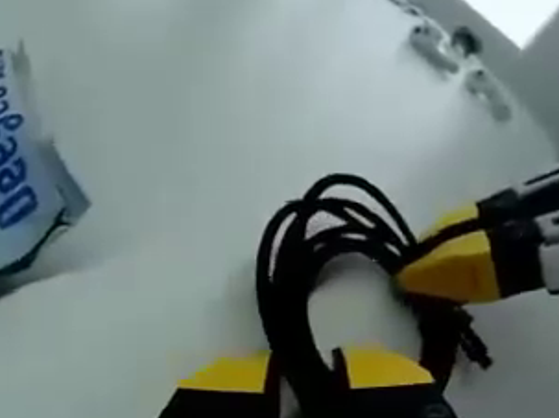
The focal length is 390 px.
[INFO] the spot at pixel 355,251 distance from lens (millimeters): 171
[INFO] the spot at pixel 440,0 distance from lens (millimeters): 1832
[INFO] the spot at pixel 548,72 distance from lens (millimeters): 1575
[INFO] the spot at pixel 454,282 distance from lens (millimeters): 151
